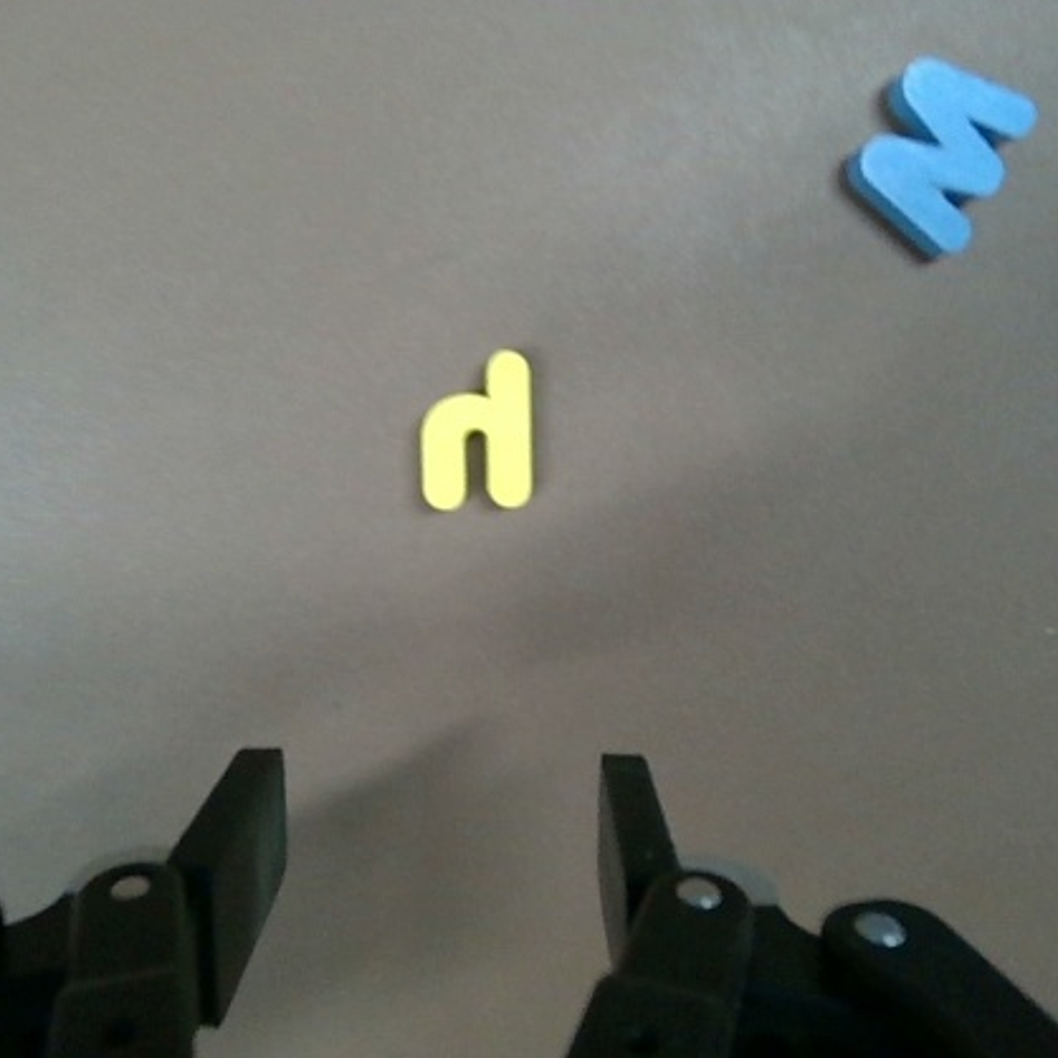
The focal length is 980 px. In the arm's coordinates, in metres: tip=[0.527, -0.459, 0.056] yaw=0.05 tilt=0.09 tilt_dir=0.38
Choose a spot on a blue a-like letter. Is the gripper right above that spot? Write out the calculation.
Blue a-like letter: at (917, 178)
Spot straight below the gripper: (433, 718)
Offset right in the image ≈ 0.111 m
Offset up in the image ≈ 0.119 m
Image right, in the arm's axes = (cos(yaw), sin(yaw)) = (cos(0.05), sin(0.05)) = (0.999, 0.050)
Image up, in the arm's axes = (-sin(yaw), cos(yaw)) = (-0.050, 0.999)
Move = offset right × image right + offset up × image up = 0.111 × (0.999, 0.050) + 0.119 × (-0.050, 0.999) = (0.105, 0.124) m
Target = tip + move = (0.527, -0.459) + (0.105, 0.124) = (0.632, -0.335) m
Distance to move = √(0.105² + 0.124²) = 0.162 m
Lined up (within 0.02 m)? 0.162 ≥ 0.02, so no
